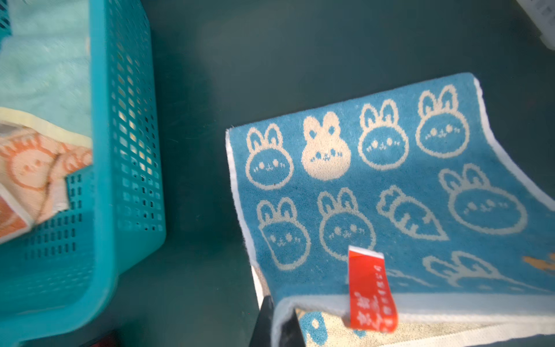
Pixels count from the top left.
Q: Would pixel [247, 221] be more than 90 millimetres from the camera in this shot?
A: Yes
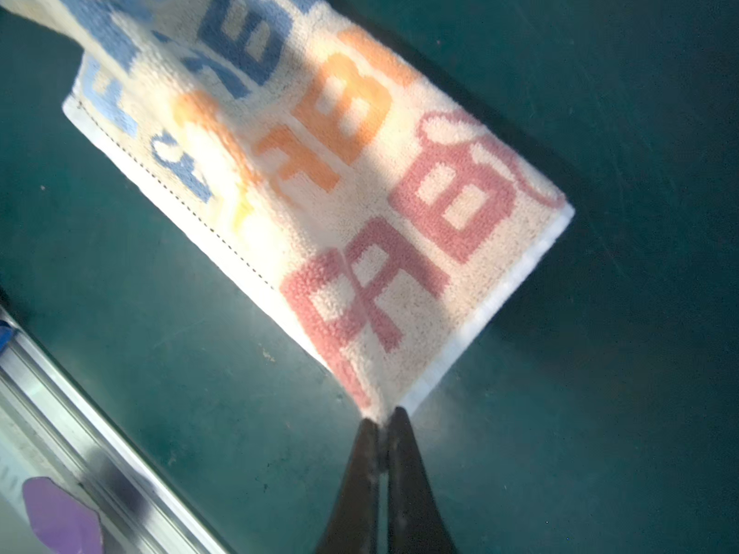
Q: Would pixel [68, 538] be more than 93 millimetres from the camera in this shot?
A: Yes
